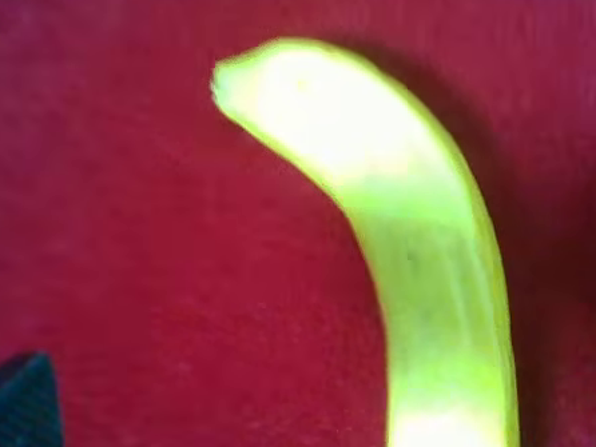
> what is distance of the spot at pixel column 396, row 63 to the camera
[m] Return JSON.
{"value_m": 0.239}
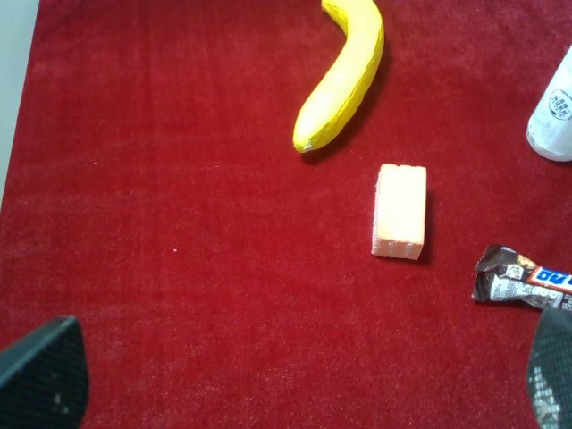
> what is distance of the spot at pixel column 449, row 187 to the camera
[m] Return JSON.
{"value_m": 0.416}
